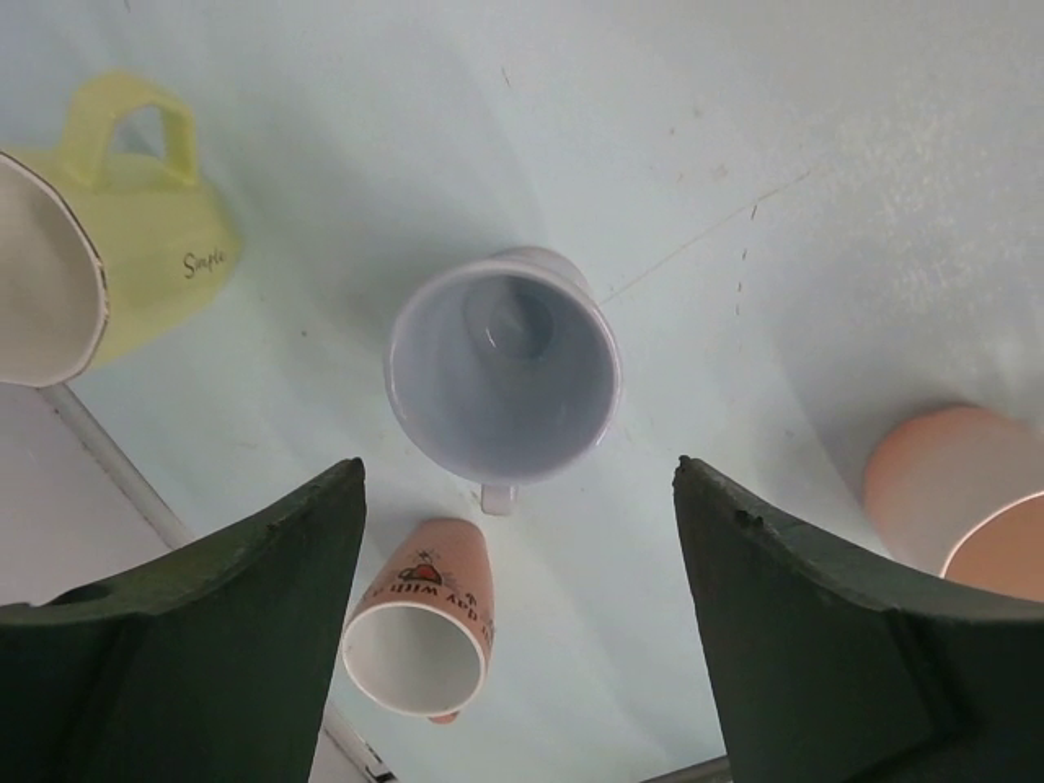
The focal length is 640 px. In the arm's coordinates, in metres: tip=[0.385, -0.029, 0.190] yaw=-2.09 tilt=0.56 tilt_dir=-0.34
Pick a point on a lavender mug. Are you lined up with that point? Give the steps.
Lavender mug: at (503, 367)
Spot straight below the gripper: (556, 320)
Offset right in the picture ≈ -0.025 m
Offset up in the picture ≈ -0.021 m
Picture right, in the arm's axes = (cos(yaw), sin(yaw)) = (cos(-2.09), sin(-2.09)) = (-0.496, -0.868)
Picture up, in the arm's axes = (-sin(yaw), cos(yaw)) = (0.868, -0.496)
Move = offset right * picture right + offset up * picture up = -0.025 * (-0.496, -0.868) + (-0.021) * (0.868, -0.496) = (-0.006, 0.032) m
Target = tip + move = (0.385, -0.029) + (-0.006, 0.032) = (0.379, 0.003) m
Distance to move = sqrt((-0.006)^2 + 0.032^2) = 0.033 m
Lined up (within 0.02 m)? 0.033 >= 0.02, so no
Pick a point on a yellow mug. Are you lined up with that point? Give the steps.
Yellow mug: at (98, 245)
Spot straight below the gripper: (556, 320)
Offset right in the picture ≈ -0.147 m
Offset up in the picture ≈ 0.044 m
Picture right, in the arm's axes = (cos(yaw), sin(yaw)) = (cos(-2.09), sin(-2.09)) = (-0.496, -0.868)
Picture up, in the arm's axes = (-sin(yaw), cos(yaw)) = (0.868, -0.496)
Move = offset right * picture right + offset up * picture up = -0.147 * (-0.496, -0.868) + 0.044 * (0.868, -0.496) = (0.111, 0.106) m
Target = tip + move = (0.385, -0.029) + (0.111, 0.106) = (0.496, 0.077) m
Distance to move = sqrt(0.111^2 + 0.106^2) = 0.153 m
Lined up (within 0.02 m)? 0.153 >= 0.02, so no
